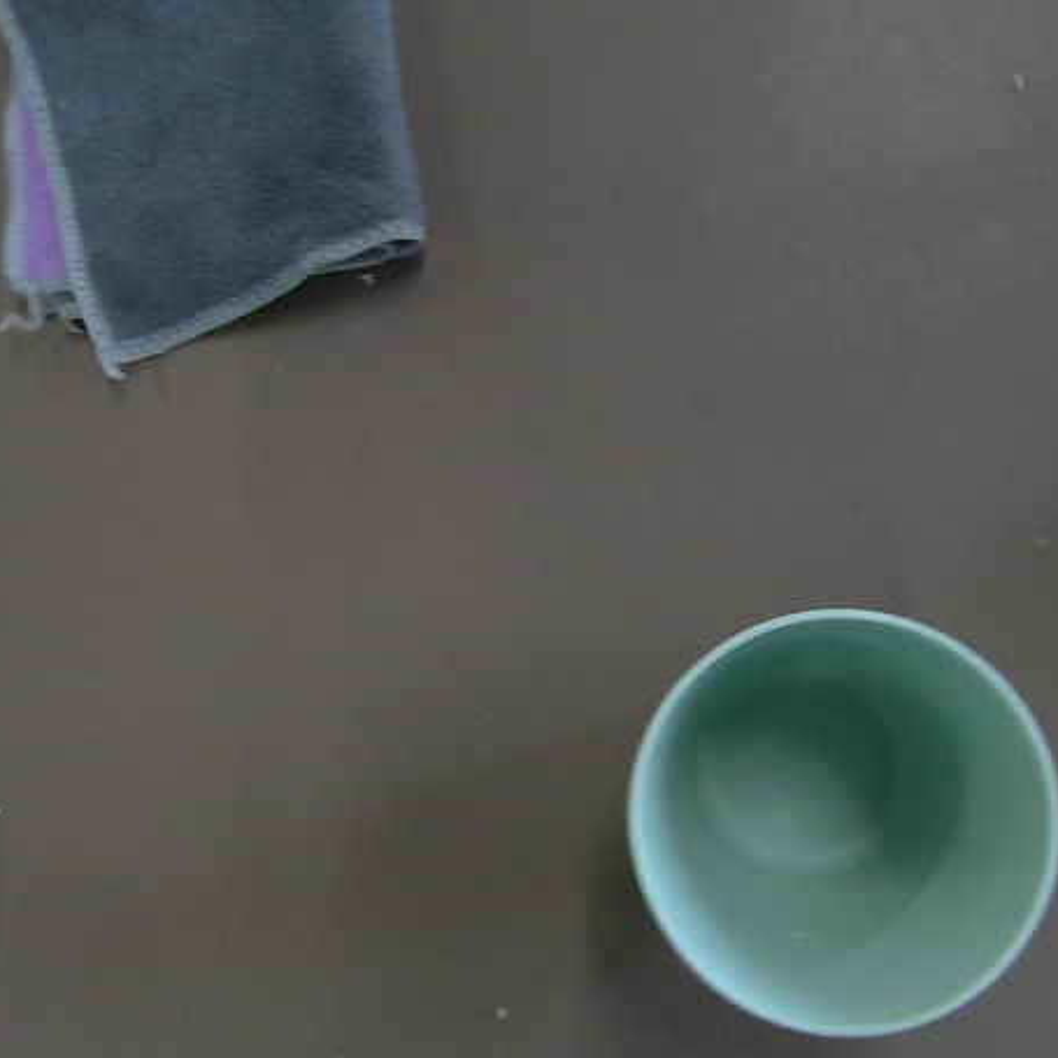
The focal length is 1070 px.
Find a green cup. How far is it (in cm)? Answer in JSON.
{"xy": [849, 808], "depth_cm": 27.6}
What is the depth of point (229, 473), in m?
0.32
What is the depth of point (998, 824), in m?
0.21
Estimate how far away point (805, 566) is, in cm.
28.3
